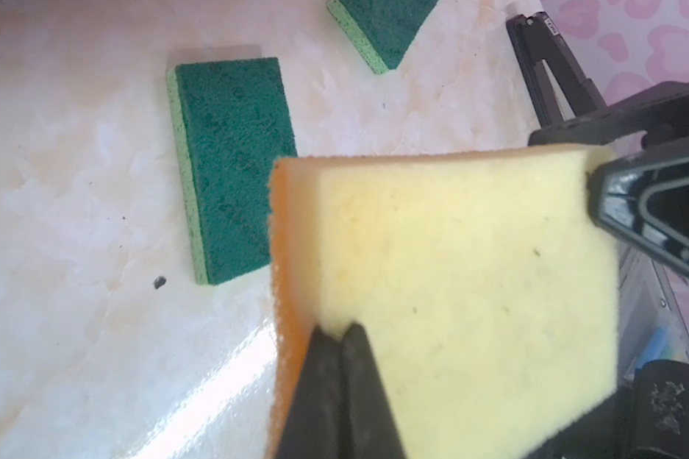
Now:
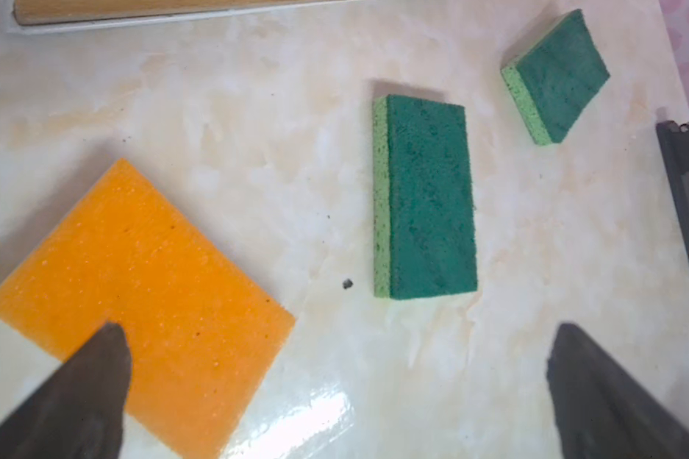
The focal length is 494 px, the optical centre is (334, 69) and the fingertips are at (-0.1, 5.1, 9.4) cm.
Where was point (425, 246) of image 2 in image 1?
[242, 219]
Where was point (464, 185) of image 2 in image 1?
[284, 142]
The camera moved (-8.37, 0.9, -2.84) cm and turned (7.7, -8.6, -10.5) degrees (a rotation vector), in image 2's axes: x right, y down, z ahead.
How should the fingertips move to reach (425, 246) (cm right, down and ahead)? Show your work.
In image 1: (242, 219)
Lens distortion: small
With the camera's turn undone = (242, 219) rotated by (-7.7, 8.6, 10.5) degrees = (282, 277)
Disparity in x = 282 - 425 = -143 px
Pixels from centre = 282 - 334 = -52 px
Depth = (focal length * move right - pixels from centre * move ahead) / disparity = (494 * (-8.37) - (-52) * (-2.84)) / (-143) = (-4134.78 - 147.68) / (-143) = -4282.46 / (-143) = 29.9 cm
Right of the camera: about 5.5 cm
Down from the camera: about 10.0 cm
From the fingertips = (right, down, depth) - fingertips = (5.5, 10.0, 29.9) - (-0.1, 5.1, 9.4) = (5.6, 4.9, 20.5) cm
Would closing now pinch that exact spot? no
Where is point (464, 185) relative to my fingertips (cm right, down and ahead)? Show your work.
In image 1: (284, 142)
Lens distortion: small
With the camera's turn undone = (284, 142) rotated by (-7.7, 8.6, 10.5) degrees = (339, 207)
Disparity in x = 339 - 464 = -125 px
Pixels from centre = 339 - 334 = 5 px
Depth = (focal length * move right - pixels from centre * move ahead) / disparity = (494 * (-8.37) - 5 * (-2.84)) / (-125) = (-4134.78 - (-14.2)) / (-125) = -4120.58 / (-125) = 33.0 cm
Right of the camera: about 8.7 cm
Down from the camera: about 7.3 cm
From the fingertips = (right, down, depth) - fingertips = (8.7, 7.3, 33.0) - (-0.1, 5.1, 9.4) = (8.8, 2.2, 23.6) cm
Would closing now pinch that exact spot? no
